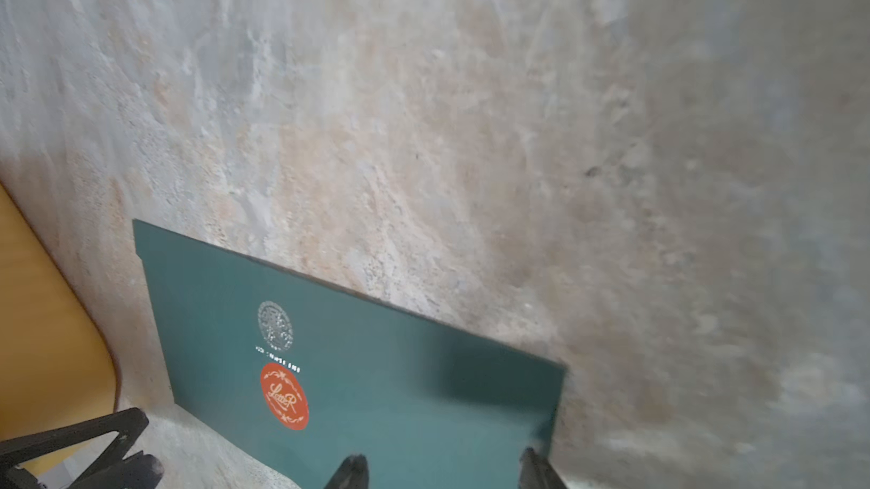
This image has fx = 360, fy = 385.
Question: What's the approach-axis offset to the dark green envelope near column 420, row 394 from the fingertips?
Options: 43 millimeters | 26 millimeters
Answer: 26 millimeters

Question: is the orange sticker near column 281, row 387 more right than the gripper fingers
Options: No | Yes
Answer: No

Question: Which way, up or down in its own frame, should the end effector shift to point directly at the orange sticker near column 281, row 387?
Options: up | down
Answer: down

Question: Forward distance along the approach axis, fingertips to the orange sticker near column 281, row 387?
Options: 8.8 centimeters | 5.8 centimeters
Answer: 5.8 centimeters

